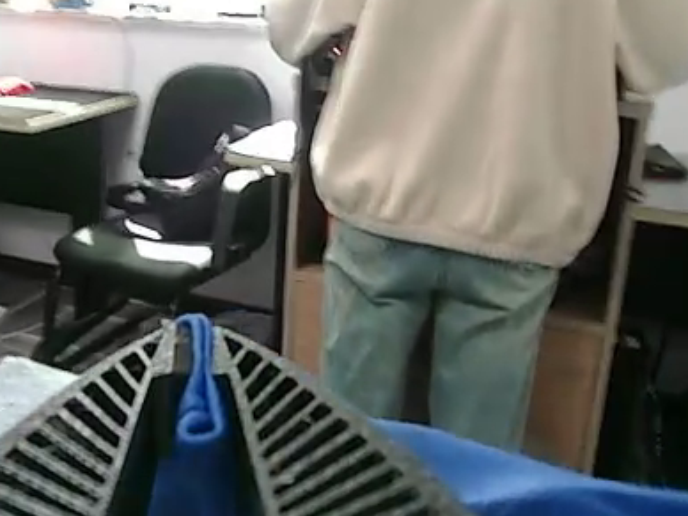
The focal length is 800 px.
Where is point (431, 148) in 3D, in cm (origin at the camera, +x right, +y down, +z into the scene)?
(11.8, -14.8, 110.5)

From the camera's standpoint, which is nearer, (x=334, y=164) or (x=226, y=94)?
(x=334, y=164)

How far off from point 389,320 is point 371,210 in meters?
0.173

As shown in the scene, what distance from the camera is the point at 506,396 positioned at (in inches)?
48.31

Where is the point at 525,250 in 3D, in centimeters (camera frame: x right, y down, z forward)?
(24.2, -1.1, 113.1)

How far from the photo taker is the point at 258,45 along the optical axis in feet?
7.495

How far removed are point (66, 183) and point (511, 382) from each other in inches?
65.34

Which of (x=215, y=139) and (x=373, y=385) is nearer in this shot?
(x=373, y=385)

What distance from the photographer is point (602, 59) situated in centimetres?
108.7

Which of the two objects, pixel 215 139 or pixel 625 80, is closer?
pixel 625 80

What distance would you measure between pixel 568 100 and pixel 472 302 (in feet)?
0.999

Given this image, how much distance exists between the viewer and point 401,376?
1.269 metres

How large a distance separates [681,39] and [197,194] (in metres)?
1.289

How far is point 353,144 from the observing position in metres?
1.152

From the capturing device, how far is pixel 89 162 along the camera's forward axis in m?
2.389

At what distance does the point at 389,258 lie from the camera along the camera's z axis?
1.176m

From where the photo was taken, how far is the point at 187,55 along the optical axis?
235.1 cm

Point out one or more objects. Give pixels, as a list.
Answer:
- blue shirt (201, 405)
